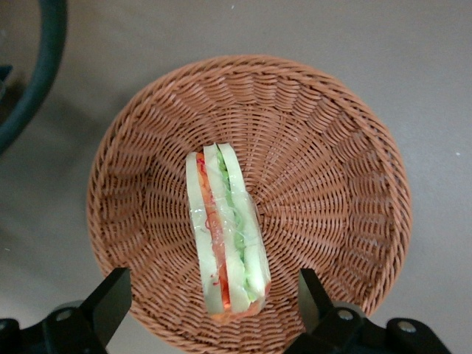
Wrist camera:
Find the true width of the sandwich at 225,232. Answer in a sentence.
That'd be about 52 mm.
Work out how far the basket at 332,147 is from the sandwich at 225,232. Tell me briefly.
roughly 140 mm
The sandwich at 225,232 is how far from the camera? Answer in a sentence.
It's roughly 221 mm from the lens.
